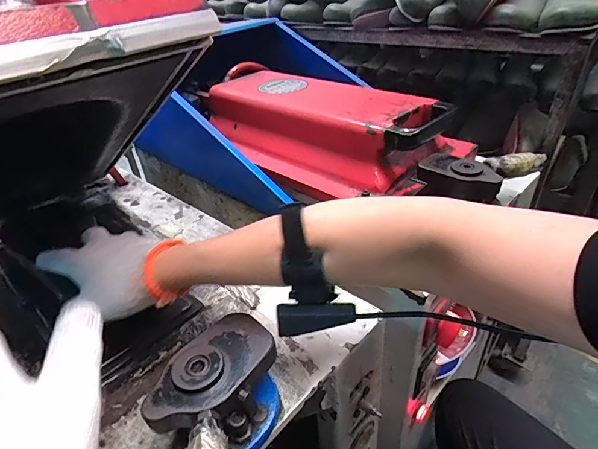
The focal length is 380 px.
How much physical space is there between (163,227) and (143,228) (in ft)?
0.112

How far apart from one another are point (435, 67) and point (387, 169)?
1.995ft

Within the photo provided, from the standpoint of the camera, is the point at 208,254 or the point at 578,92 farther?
the point at 578,92

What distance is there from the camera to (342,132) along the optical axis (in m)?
0.566

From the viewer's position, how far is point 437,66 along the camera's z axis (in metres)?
1.014

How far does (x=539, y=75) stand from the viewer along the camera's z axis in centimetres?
101.5

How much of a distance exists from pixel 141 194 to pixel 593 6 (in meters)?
0.884

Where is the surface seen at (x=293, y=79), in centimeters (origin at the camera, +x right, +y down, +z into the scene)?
(-1.1, -29.0, 76.7)

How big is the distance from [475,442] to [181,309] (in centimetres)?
53.5

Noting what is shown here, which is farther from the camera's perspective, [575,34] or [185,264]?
[575,34]

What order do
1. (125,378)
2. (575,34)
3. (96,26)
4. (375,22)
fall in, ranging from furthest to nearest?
1. (375,22)
2. (575,34)
3. (125,378)
4. (96,26)

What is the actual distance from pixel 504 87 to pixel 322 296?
0.884 m

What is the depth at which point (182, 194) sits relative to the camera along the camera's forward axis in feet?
2.671

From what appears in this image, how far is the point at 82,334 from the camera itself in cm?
21.4

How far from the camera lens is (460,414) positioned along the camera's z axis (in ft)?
2.210

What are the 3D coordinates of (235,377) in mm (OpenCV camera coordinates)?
(-51, 122, 307)

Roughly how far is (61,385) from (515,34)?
2.594ft

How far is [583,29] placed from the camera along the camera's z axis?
0.619 metres

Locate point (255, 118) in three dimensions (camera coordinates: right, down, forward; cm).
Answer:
(-8.2, -19.8, 71.7)

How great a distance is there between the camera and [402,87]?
46.97 inches

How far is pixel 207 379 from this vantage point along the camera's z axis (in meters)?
0.299

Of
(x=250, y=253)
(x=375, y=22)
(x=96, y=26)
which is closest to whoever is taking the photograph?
(x=96, y=26)

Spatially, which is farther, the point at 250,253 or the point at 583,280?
the point at 250,253
